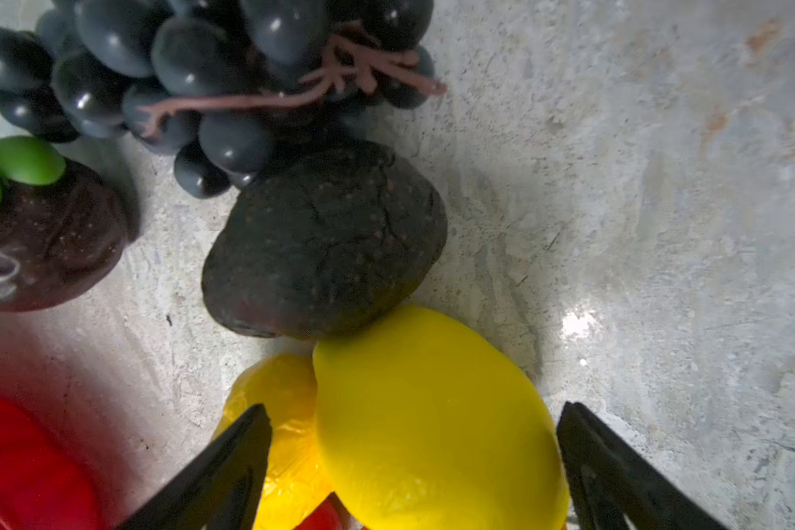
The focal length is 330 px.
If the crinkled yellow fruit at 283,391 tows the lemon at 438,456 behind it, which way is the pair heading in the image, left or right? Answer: left
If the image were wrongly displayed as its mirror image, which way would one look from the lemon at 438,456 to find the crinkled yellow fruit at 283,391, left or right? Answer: right
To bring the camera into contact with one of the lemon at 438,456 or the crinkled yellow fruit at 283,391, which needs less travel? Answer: the lemon
